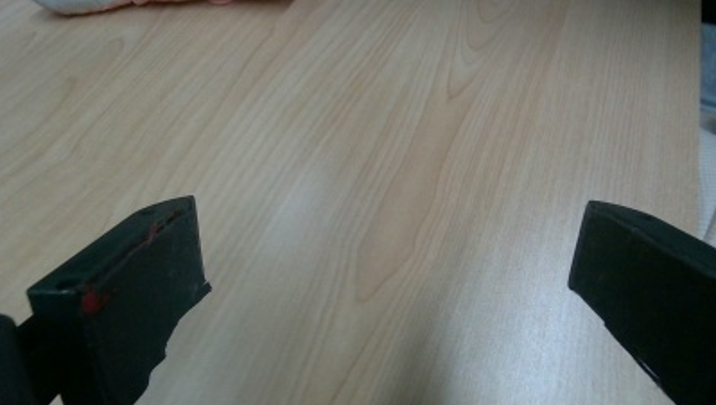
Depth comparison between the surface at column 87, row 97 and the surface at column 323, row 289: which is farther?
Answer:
The surface at column 87, row 97.
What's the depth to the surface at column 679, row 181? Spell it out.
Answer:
Nineteen centimetres.
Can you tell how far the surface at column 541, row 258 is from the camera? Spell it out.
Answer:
Seventeen centimetres.
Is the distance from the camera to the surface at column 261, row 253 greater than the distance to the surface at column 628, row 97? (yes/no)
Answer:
No.
